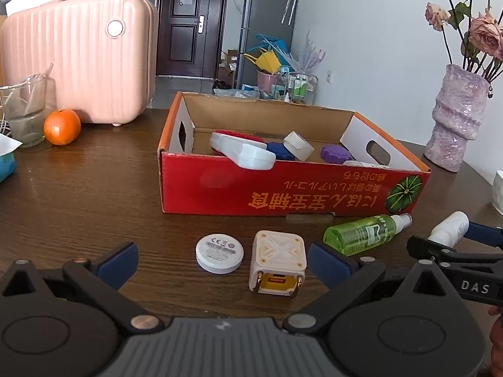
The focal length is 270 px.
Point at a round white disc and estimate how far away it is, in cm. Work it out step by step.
Position in the image: (220, 253)
Edges: (195, 254), (243, 254)
Size in the image = 243 - 195 = 48 px
Actual size: about 4.0 cm
Distance from the camera = focal length * actual size / size in the image = 270 * 4.0 / 48 = 22.5 cm
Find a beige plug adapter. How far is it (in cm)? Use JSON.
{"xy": [278, 262], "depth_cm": 18.9}
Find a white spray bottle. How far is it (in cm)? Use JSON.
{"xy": [451, 228], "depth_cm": 18.3}
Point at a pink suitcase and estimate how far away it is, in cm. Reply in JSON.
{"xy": [79, 61], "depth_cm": 36.9}
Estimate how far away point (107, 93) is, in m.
0.41
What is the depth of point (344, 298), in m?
0.07
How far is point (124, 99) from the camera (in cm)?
41.5
